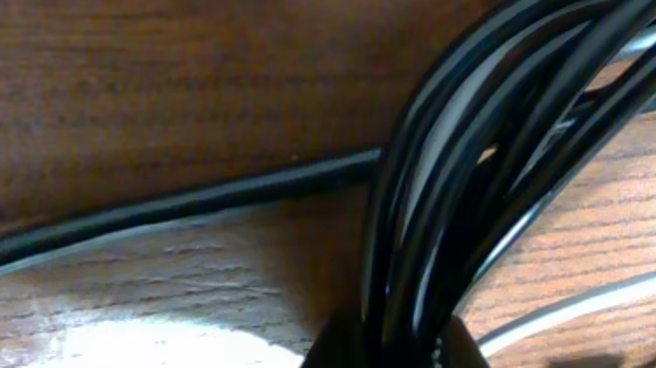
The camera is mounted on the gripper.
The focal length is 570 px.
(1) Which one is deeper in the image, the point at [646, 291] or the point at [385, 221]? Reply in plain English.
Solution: The farther one is the point at [646, 291].
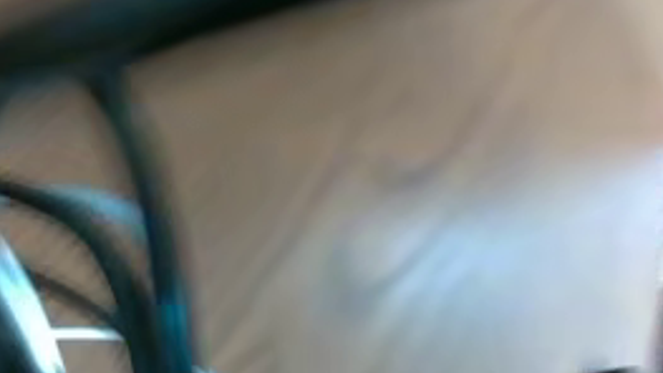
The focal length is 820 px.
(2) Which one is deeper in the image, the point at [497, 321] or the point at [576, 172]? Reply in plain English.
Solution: The farther one is the point at [576, 172].
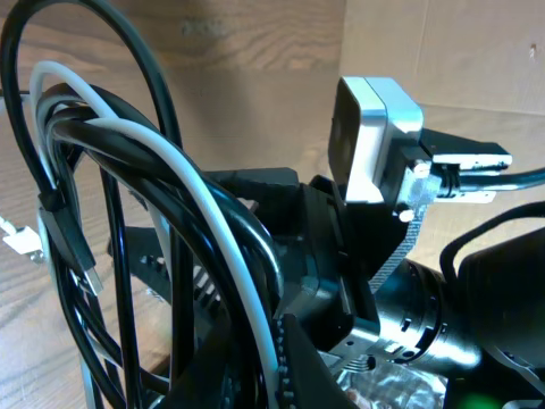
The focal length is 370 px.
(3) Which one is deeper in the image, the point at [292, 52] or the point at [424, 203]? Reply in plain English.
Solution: The farther one is the point at [292, 52].
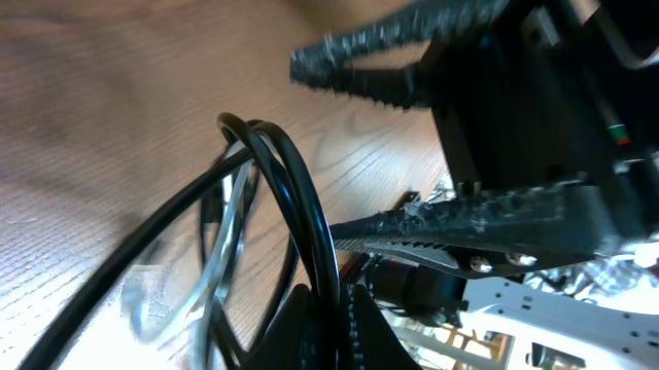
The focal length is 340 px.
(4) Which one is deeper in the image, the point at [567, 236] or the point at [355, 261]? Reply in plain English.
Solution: The farther one is the point at [355, 261].
